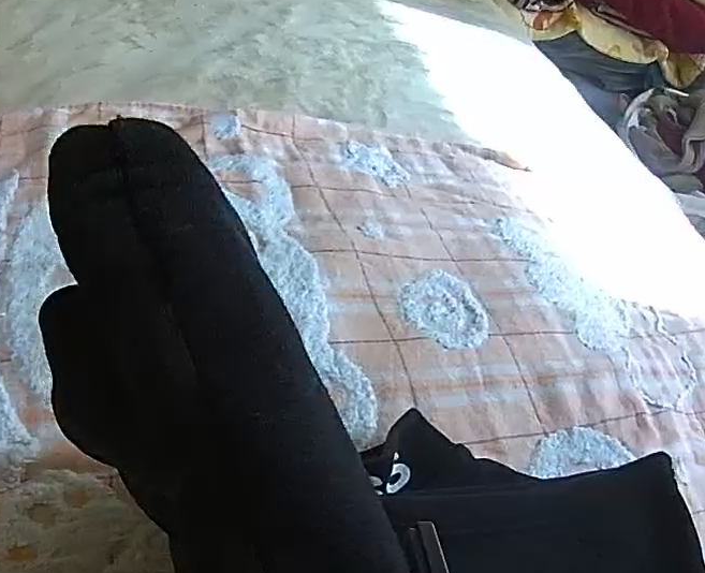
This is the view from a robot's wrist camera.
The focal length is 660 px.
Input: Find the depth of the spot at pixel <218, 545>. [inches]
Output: 3.2 inches
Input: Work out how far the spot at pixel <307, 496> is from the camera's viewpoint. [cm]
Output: 8.5 centimetres
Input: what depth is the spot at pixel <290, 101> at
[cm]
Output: 58.2 centimetres
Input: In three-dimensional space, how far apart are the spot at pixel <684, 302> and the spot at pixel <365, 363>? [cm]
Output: 34.1 centimetres
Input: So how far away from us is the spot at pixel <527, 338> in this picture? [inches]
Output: 16.9 inches
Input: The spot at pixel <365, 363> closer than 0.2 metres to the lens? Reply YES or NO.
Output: NO
